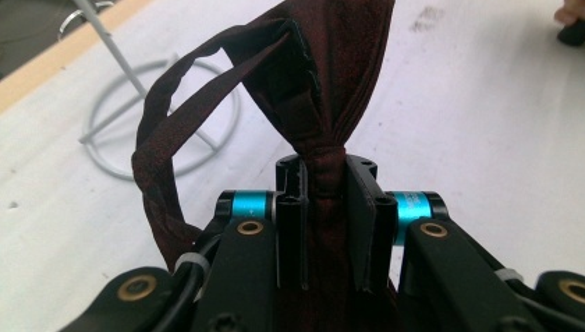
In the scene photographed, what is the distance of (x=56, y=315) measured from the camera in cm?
19.3

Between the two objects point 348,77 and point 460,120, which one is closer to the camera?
point 348,77

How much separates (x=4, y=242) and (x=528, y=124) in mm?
425

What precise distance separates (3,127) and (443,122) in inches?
15.37

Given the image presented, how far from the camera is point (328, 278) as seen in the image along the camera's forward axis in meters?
0.090

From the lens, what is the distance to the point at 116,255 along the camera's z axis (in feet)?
0.694

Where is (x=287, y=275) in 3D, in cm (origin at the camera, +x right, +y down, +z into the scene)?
(-0.1, 3.2, 8.7)

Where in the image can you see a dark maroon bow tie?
(326,83)

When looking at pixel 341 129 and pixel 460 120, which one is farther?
pixel 460 120

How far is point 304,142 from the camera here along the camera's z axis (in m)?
0.089

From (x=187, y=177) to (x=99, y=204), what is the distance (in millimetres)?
68

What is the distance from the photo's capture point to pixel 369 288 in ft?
0.265

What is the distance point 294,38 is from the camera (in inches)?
3.16

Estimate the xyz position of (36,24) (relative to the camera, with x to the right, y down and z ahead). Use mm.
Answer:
(-1180, -653, 1395)

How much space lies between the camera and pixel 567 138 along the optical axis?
0.822 feet

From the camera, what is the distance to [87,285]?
202mm

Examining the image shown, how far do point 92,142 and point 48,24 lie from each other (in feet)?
5.300

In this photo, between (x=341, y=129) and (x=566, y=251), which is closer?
(x=341, y=129)
